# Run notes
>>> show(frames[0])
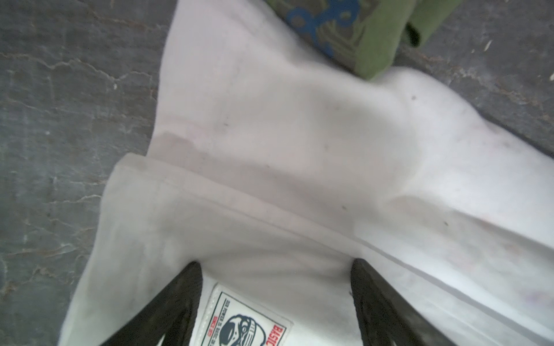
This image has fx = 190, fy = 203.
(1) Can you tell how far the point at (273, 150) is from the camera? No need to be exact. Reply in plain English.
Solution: The point at (273, 150) has a depth from the camera of 0.09 m.
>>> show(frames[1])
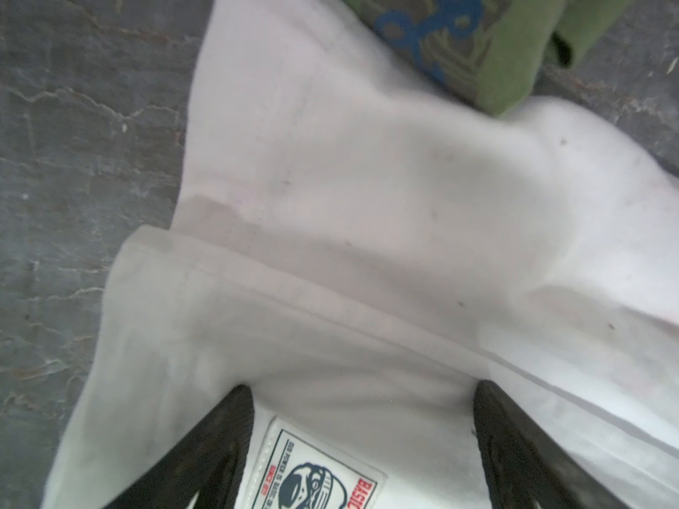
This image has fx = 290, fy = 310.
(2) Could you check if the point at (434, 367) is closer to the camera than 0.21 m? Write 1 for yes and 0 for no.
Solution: 1
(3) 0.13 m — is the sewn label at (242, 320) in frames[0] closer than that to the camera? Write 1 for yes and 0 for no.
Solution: 1
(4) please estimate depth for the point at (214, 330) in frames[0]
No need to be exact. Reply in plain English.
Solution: From where the picture was taken, the point at (214, 330) in frames[0] is about 0.10 m away.
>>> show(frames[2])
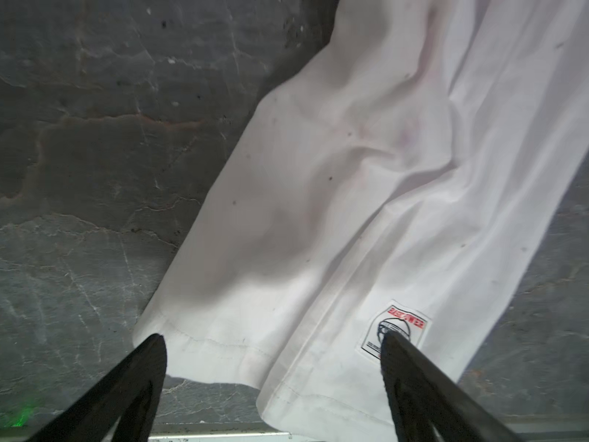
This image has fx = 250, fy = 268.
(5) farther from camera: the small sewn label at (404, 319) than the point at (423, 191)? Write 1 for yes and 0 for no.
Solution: 1
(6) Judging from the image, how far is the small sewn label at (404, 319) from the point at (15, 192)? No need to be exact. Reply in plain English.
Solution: Between the small sewn label at (404, 319) and the point at (15, 192), the distance is 0.23 m.
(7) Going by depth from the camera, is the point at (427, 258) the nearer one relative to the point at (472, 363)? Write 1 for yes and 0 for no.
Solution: 1
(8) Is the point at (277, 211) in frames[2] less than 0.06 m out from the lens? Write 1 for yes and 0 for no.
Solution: 0
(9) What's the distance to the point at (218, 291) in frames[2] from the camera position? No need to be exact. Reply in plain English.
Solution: From where the picture was taken, the point at (218, 291) in frames[2] is about 0.15 m away.
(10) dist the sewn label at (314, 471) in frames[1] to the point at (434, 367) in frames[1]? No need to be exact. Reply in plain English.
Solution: The real-world distance between the sewn label at (314, 471) in frames[1] and the point at (434, 367) in frames[1] is approximately 0.05 m.
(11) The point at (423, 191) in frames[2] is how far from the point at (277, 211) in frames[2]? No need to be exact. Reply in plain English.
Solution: The straight-line distance between the point at (277, 211) in frames[2] and the point at (423, 191) in frames[2] is 0.08 m.
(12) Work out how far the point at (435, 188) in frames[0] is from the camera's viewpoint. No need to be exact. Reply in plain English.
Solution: The camera depth at the point at (435, 188) in frames[0] is 0.09 m.
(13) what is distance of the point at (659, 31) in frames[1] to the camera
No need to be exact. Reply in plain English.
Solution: The point at (659, 31) in frames[1] lies at roughly 0.08 m from the camera.
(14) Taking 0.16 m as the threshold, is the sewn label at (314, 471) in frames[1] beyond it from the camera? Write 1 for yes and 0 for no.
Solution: 0
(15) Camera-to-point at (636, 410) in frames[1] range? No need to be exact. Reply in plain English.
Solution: Seen from the camera, the point at (636, 410) in frames[1] lies at a depth of 0.09 m.
